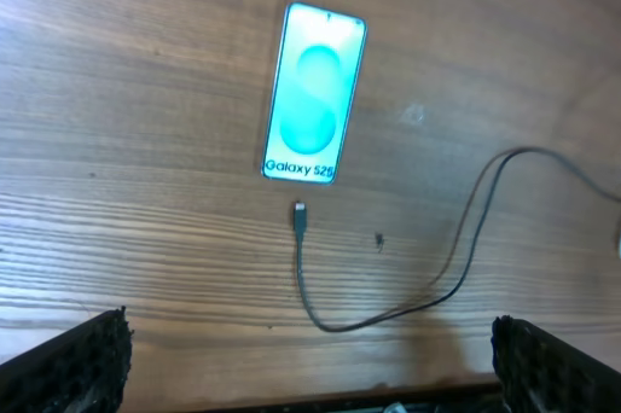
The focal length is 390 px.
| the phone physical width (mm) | 69 |
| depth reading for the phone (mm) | 320 |
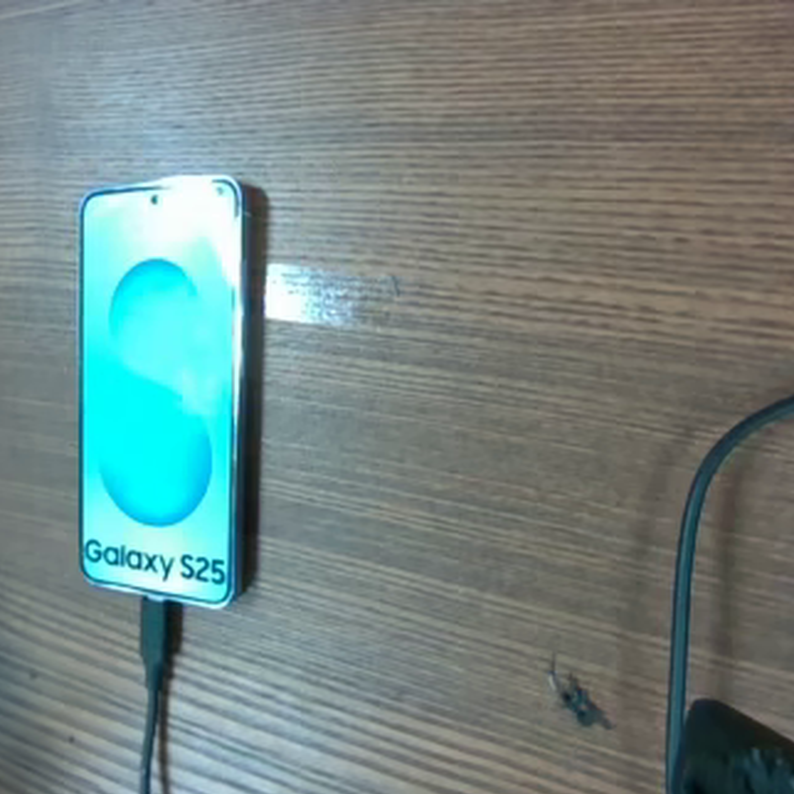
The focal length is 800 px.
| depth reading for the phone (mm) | 278 |
